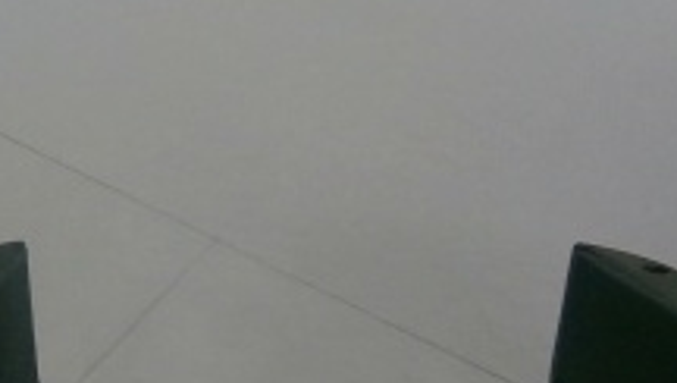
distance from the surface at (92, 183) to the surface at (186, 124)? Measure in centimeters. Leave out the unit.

3.7

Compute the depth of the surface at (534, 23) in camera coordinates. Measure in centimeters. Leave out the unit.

25.8

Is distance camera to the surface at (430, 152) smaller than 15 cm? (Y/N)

N

